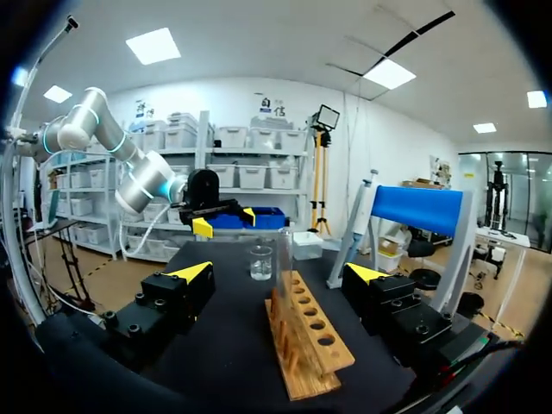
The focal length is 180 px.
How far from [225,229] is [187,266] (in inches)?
52.07

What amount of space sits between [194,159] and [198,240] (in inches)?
39.59

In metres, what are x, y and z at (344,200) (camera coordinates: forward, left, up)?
(2.670, -0.991, 0.021)

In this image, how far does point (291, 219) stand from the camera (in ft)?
7.998

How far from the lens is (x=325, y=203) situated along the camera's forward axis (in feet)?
8.546

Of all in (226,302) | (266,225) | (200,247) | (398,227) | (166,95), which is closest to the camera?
(226,302)

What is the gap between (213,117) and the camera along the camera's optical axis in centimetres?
220.7

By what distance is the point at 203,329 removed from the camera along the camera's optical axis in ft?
0.835

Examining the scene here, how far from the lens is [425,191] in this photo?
0.233m

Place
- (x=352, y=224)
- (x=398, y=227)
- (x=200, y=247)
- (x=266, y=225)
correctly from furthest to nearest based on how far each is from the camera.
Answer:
(x=398, y=227) > (x=266, y=225) > (x=200, y=247) > (x=352, y=224)

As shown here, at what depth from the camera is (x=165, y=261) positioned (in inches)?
68.74

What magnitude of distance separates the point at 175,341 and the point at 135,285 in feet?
5.837

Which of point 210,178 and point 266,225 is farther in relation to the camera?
point 266,225

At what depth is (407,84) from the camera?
1796 mm

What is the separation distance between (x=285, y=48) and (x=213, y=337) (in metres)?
2.451

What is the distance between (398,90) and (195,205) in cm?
322.4

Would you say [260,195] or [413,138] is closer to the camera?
[260,195]

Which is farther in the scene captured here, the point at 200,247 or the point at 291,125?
the point at 291,125

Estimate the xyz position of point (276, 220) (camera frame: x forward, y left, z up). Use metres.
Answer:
(1.865, 0.035, -0.189)

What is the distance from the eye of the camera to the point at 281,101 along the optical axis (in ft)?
7.742

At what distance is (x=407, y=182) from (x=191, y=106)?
3.740 m

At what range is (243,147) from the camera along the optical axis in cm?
184.6

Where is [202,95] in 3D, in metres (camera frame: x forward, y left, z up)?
(2.135, 1.123, 1.542)
